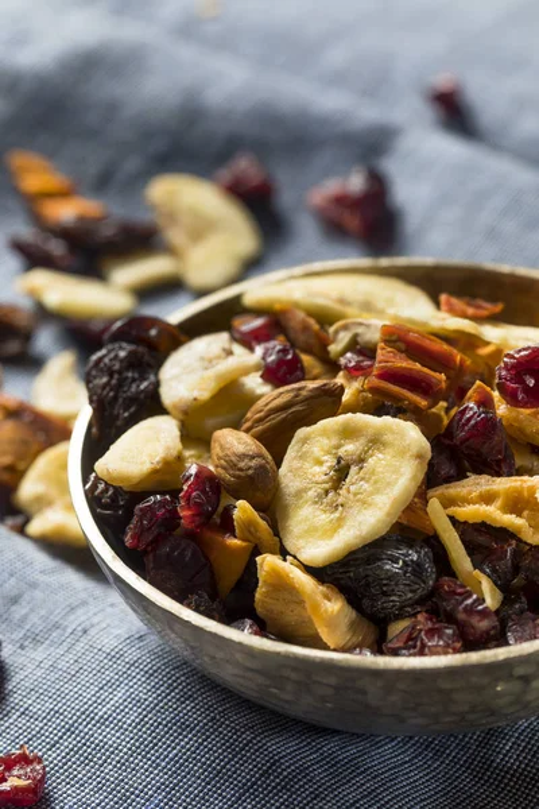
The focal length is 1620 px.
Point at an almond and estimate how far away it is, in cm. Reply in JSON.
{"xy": [291, 413], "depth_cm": 29.4}
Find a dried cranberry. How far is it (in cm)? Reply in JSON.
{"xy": [107, 233], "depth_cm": 44.2}
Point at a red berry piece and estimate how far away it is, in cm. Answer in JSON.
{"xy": [353, 202], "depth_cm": 43.6}
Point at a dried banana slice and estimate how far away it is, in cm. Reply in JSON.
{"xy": [342, 297], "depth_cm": 33.2}
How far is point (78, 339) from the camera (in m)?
0.42
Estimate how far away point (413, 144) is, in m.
0.46
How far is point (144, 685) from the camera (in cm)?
31.2
